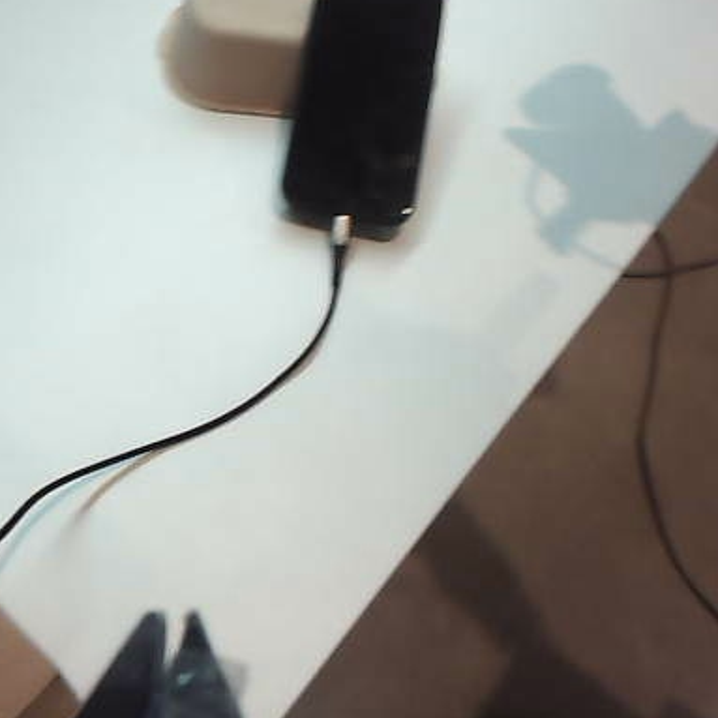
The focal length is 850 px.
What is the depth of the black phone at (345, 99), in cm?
51.7
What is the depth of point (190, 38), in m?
0.55
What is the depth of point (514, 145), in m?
0.57
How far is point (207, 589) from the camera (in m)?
0.40
